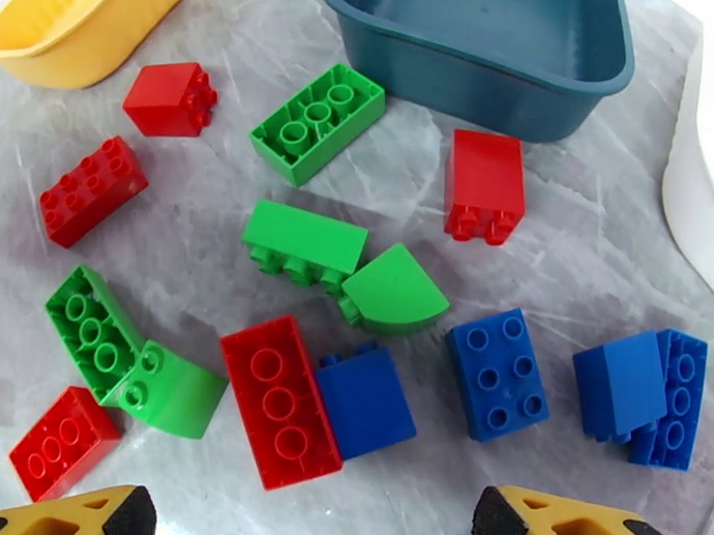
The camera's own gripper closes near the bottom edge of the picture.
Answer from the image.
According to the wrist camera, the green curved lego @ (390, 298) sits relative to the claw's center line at 1.1 cm up.
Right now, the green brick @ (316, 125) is 16.9 cm from the gripper tips.
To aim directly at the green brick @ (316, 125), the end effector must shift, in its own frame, up.
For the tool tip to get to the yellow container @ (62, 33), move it 15.2 cm to the left, 13.9 cm up and 18.5 cm forward.
